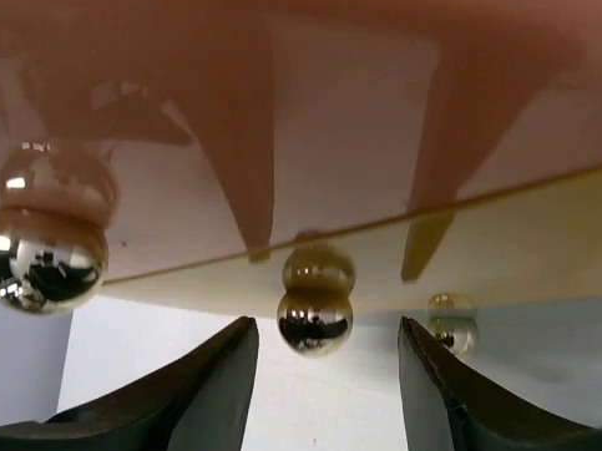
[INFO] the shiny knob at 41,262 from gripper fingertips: 80 millimeters.
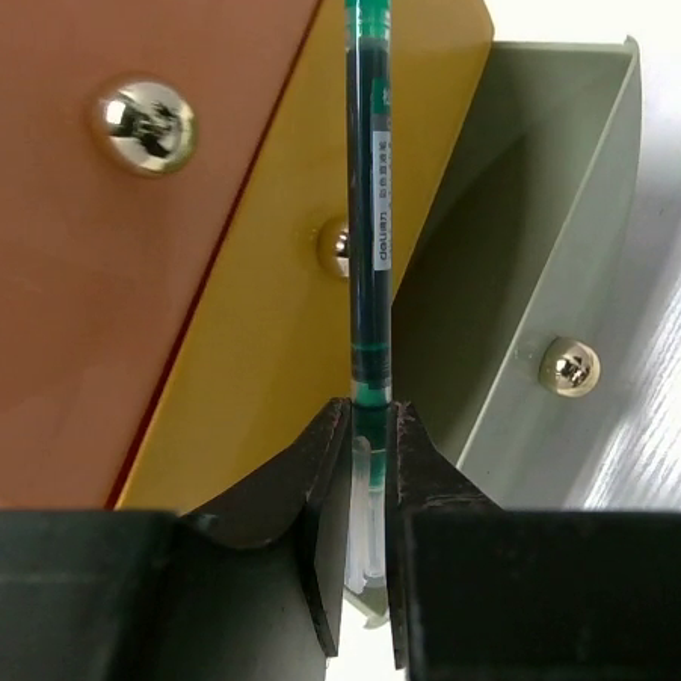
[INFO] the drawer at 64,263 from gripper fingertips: 79 millimeters.
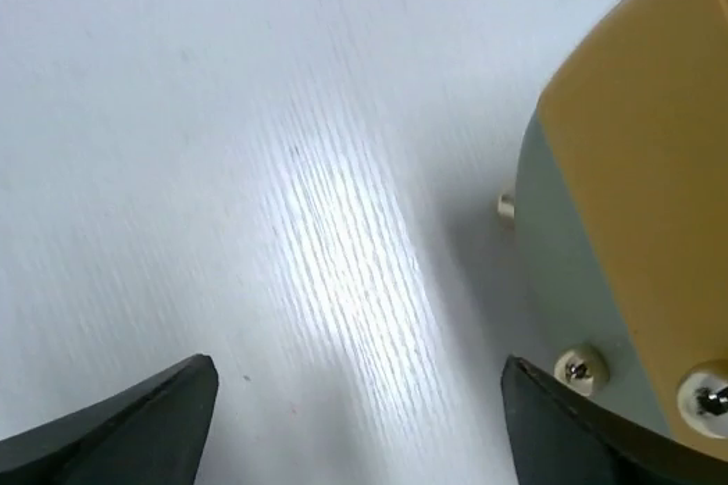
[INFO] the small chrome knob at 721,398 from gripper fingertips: 100 millimeters.
